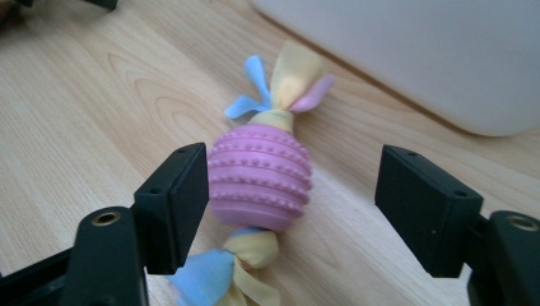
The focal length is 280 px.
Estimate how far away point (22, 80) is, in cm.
23.7
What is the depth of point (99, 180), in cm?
18.4
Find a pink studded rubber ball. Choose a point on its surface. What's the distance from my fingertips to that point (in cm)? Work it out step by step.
Where the fingertips would meet: at (291, 169), depth ≈ 11.2 cm
Pink studded rubber ball: at (259, 166), depth ≈ 11.9 cm
Ahead = object depth − fingertip depth = 11.9 − 11.2 = 0.7 cm
Right of the fingertips ≈ -1.3 cm
Down from the fingertips ≈ -0.1 cm
Total distance = √(ahead² + right² + down²) = √(0.7² + (-1.3)² + (-0.1)²) = 1.5 cm
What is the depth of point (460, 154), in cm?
17.5
